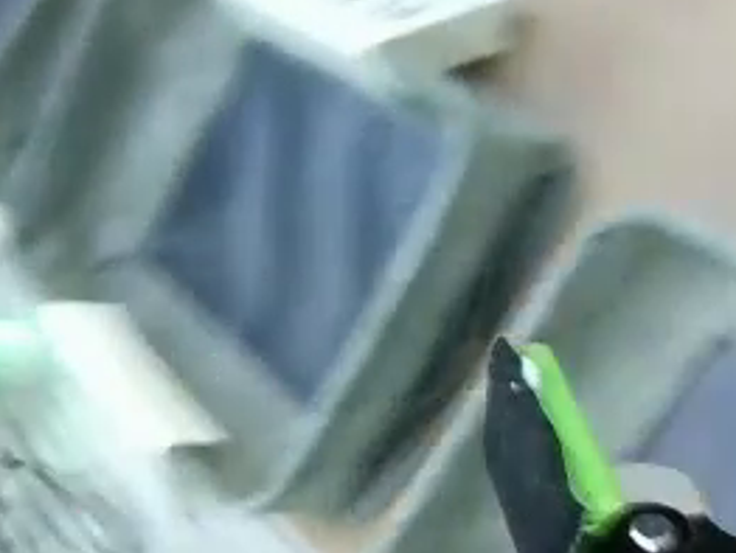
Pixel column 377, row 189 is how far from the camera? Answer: approx. 573 mm
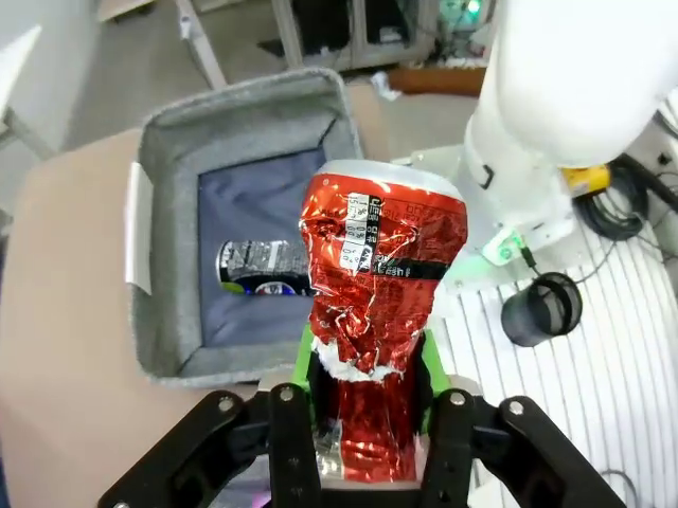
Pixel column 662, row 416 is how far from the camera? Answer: approx. 411 mm
